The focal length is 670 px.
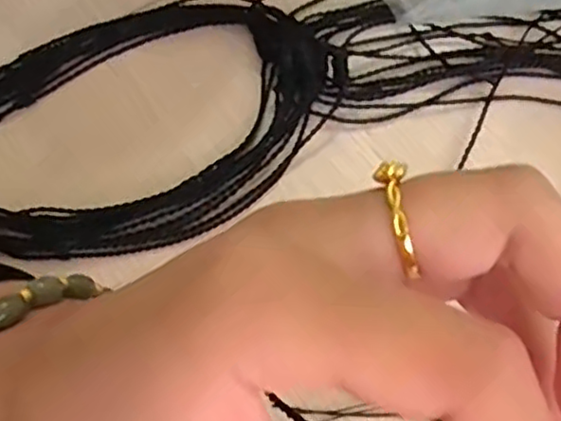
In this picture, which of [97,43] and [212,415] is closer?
[212,415]

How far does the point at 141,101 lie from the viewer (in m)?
0.328

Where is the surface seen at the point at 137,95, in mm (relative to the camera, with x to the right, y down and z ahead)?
(-69, -56, 329)

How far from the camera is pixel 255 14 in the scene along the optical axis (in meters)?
0.335

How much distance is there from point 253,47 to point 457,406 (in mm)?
262

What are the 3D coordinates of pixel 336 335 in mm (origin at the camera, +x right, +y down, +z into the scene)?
(9, 20, 107)

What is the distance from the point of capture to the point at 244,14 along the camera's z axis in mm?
337

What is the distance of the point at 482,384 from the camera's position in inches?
3.93

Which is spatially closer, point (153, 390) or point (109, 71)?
point (153, 390)

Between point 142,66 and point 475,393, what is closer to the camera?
point 475,393

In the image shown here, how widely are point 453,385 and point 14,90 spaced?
0.931ft

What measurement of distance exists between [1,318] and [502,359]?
119 millimetres

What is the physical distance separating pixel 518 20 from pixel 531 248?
247 mm

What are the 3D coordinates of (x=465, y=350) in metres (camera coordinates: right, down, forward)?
(0.028, 0.021, 0.101)

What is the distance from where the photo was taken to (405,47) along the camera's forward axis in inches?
12.91

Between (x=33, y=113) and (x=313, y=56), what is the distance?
0.136 m

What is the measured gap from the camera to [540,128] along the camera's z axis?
30.1cm

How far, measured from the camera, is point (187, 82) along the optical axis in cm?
32.8

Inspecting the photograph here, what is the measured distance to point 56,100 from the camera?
32.6 cm

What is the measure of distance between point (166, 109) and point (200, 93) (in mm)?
18

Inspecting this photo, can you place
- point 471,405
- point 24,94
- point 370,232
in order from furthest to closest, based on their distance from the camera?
point 24,94, point 370,232, point 471,405

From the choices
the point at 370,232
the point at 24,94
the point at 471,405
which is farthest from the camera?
the point at 24,94

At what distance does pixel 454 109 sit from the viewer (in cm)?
31.0
